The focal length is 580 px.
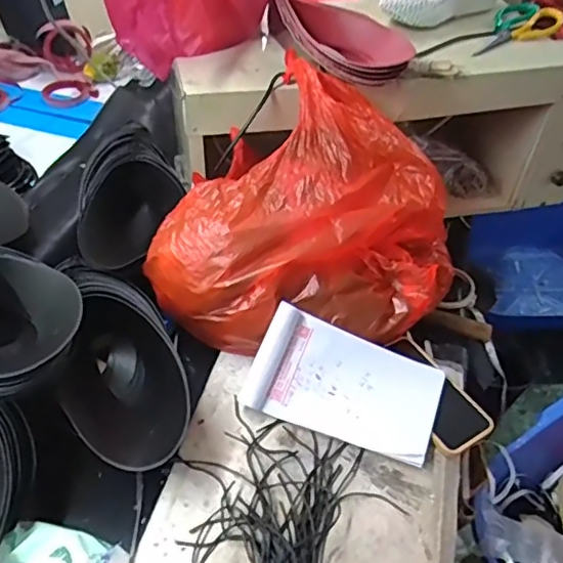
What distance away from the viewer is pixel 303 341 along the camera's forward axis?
27.89 inches

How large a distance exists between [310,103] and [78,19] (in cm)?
74.7

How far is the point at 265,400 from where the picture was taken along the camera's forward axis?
2.279ft

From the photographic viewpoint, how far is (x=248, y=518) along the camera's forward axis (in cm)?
60.4

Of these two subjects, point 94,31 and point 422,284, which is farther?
point 94,31

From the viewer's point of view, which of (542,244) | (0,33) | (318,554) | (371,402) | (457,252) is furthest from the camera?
(542,244)

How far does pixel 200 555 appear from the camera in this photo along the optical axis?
58.1 cm

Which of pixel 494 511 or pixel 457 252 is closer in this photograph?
pixel 494 511

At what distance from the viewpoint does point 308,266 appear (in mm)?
713

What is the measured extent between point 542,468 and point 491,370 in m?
0.194

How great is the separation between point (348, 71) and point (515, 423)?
1.101 m

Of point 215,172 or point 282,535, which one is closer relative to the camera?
point 282,535

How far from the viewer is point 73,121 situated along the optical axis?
111.3cm

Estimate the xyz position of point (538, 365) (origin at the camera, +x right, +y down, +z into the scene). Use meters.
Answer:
(0.747, 0.245, 1.675)

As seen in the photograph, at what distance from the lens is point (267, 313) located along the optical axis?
702mm

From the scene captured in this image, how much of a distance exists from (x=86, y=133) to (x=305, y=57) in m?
0.468

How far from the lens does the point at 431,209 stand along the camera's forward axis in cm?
73.3

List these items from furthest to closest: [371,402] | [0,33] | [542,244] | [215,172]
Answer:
[542,244] > [0,33] > [215,172] > [371,402]

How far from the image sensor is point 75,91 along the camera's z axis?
1.155m

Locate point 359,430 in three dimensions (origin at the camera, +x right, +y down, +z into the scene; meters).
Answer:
(0.092, 0.176, 0.680)

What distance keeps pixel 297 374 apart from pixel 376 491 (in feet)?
0.528

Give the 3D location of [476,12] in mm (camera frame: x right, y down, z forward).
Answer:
(329, -453, 973)

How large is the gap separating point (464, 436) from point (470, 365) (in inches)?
6.16
